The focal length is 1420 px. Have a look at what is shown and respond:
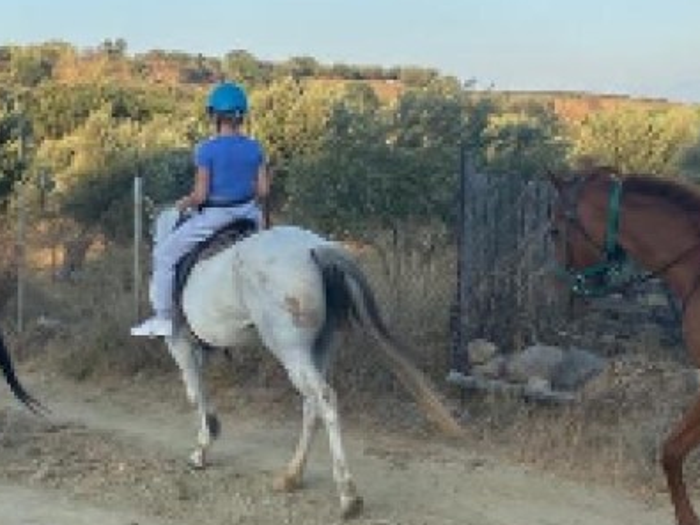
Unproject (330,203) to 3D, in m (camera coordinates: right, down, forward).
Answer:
(-0.27, -0.81, 19.29)

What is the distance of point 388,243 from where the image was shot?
15804 millimetres

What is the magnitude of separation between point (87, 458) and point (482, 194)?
4491 millimetres

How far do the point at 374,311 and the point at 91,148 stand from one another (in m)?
23.5

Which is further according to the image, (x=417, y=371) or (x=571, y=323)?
(x=571, y=323)

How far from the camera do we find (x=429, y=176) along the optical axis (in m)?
19.6

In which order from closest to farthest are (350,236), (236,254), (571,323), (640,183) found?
(640,183) → (236,254) → (571,323) → (350,236)

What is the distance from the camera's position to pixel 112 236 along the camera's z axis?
2584 centimetres

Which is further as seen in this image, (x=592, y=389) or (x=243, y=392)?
(x=243, y=392)

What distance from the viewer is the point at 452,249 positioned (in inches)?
615

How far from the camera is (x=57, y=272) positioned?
71.0 ft

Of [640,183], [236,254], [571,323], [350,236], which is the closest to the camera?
[640,183]

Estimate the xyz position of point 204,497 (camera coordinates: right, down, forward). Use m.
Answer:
(-1.00, 1.62, 9.78)

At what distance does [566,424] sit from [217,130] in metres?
3.54

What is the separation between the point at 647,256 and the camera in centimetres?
834

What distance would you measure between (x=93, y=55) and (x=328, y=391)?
70.2m

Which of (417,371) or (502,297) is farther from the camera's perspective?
(502,297)

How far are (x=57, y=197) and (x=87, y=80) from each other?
115 ft

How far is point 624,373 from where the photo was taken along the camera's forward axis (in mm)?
11650

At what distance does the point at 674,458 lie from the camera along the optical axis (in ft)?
26.0

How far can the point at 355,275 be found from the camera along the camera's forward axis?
986 centimetres

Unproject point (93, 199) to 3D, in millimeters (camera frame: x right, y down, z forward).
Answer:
(-5020, -1229, 27644)

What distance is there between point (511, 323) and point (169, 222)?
12.5 feet
